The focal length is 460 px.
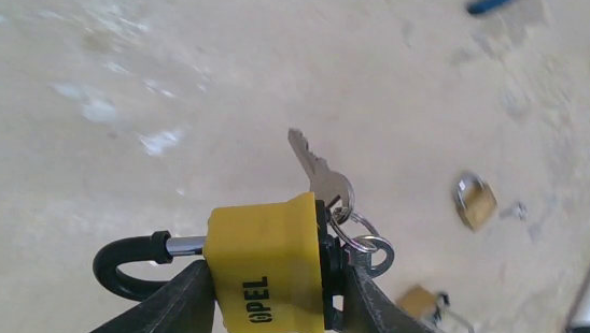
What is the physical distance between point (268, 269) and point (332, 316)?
3.0 cm

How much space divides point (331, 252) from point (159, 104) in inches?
6.36

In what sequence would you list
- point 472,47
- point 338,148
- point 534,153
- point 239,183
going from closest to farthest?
point 239,183 → point 338,148 → point 472,47 → point 534,153

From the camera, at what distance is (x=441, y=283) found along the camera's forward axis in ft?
1.45

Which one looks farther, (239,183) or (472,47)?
(472,47)

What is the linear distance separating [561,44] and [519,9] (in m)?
0.08

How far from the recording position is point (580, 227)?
0.56 metres

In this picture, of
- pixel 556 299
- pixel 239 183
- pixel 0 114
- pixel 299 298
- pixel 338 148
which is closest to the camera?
pixel 299 298

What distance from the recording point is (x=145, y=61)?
25.4 cm

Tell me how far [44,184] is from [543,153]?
448mm

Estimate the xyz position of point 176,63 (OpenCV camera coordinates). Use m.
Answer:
(-0.066, -0.057, 0.263)

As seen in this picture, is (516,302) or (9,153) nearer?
(9,153)

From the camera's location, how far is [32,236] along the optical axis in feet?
0.81

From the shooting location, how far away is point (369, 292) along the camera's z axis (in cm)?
11.2

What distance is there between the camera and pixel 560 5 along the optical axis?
1.371 feet

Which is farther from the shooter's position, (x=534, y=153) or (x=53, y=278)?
(x=534, y=153)

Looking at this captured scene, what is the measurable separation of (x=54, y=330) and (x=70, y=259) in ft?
0.15

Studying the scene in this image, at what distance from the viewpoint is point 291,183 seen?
0.32m

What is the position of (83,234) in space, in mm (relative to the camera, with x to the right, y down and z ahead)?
(-120, 39, 261)

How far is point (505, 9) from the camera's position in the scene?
38.3cm

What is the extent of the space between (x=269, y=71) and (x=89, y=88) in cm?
10.4

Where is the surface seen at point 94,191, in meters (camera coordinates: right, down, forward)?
(-0.112, 0.014, 0.258)

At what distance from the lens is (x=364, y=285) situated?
4.64 inches
